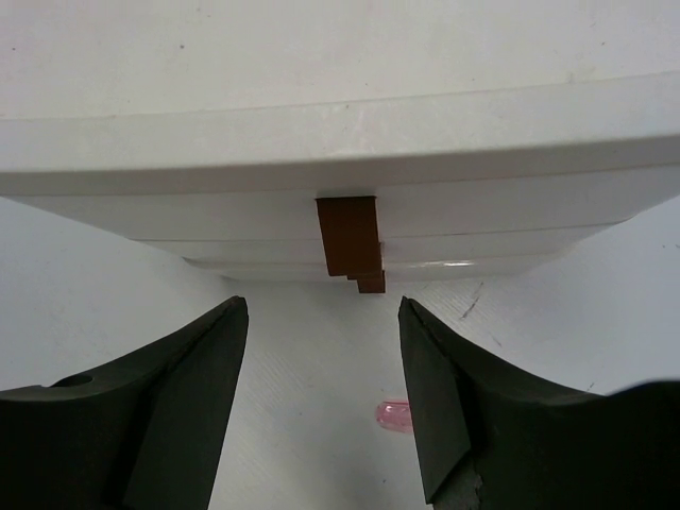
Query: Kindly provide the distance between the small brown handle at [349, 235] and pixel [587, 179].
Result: 7.6 centimetres
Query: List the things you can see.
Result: White drawer-like unit, brown handles, pink see-through object, black gripper fingers
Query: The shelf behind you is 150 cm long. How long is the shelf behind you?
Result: 150 cm
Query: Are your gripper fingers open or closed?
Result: They are open, with a wide gap between them.
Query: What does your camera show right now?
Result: My two black gripper fingers are in front of a white unit that looks like stacked drawers with brown handles, with a pink see-through object on the pale surface below.
